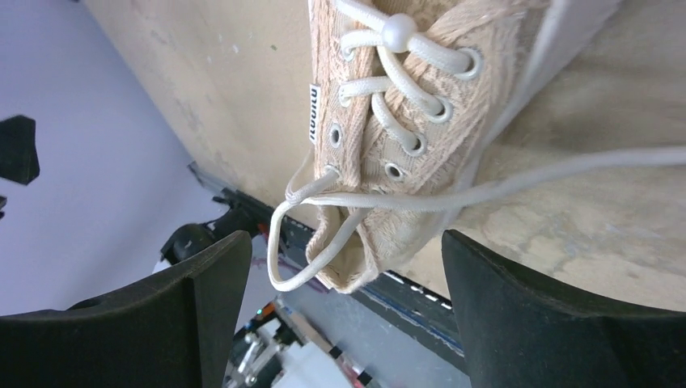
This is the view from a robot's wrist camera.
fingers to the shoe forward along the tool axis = 1 cm
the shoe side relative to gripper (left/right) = right
